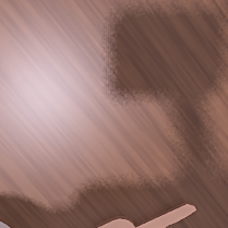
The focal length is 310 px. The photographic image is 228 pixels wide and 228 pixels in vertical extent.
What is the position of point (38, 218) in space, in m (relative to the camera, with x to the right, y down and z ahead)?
(-0.039, 0.055, 0.156)

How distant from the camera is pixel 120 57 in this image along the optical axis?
0.149 meters

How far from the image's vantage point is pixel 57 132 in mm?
152

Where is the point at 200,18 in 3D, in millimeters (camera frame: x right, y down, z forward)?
(40, -44, 150)

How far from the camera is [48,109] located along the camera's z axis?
15.0 centimetres

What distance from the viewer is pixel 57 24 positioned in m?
0.146

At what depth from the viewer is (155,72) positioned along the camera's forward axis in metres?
0.151

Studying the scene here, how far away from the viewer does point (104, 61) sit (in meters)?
0.149

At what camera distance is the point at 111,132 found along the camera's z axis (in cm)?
15.3

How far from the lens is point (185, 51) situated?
151 mm

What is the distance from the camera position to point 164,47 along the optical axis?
5.91 inches
